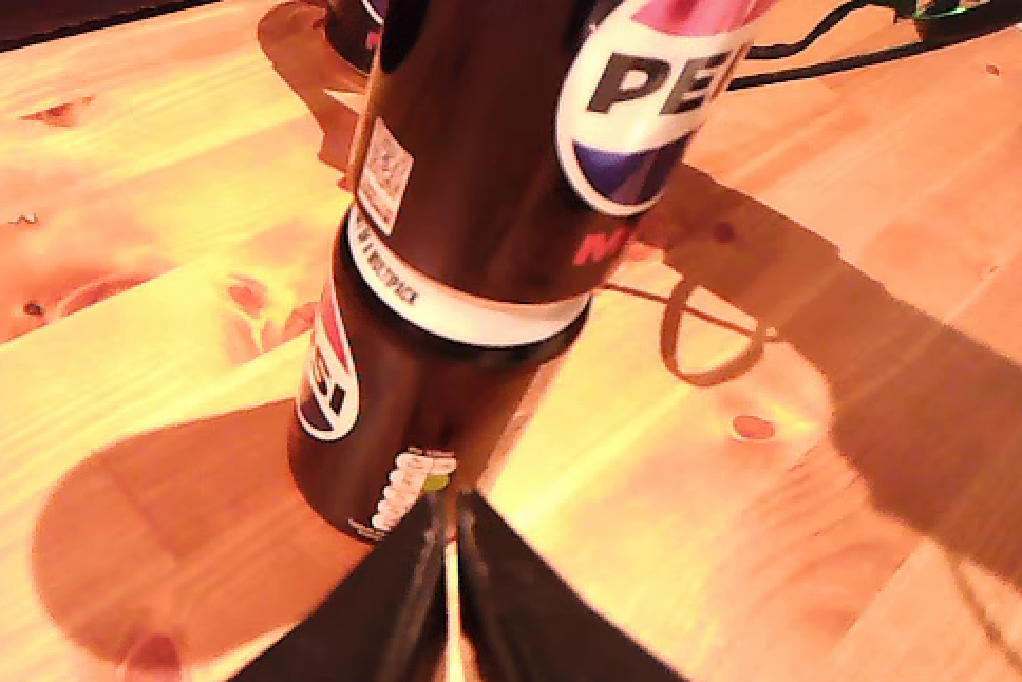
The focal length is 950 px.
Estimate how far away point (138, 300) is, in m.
0.324
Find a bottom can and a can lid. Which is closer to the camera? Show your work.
Bottom can: at (406, 406), depth ≈ 22.7 cm
Can lid: at (452, 315), depth ≈ 20.5 cm
Compare the depths: 20.5 < 22.7
Closer: can lid
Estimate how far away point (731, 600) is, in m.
0.302
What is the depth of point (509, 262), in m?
0.186
